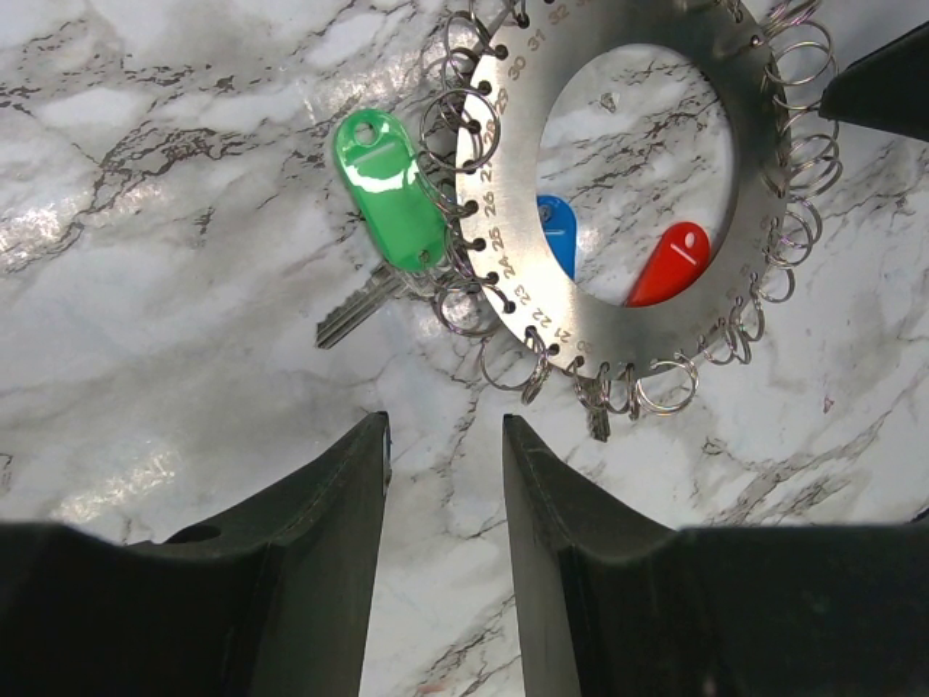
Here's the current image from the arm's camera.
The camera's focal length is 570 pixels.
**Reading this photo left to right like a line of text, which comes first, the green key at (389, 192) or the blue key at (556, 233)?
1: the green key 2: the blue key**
1

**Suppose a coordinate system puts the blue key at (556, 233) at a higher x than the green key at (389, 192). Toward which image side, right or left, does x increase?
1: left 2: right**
2

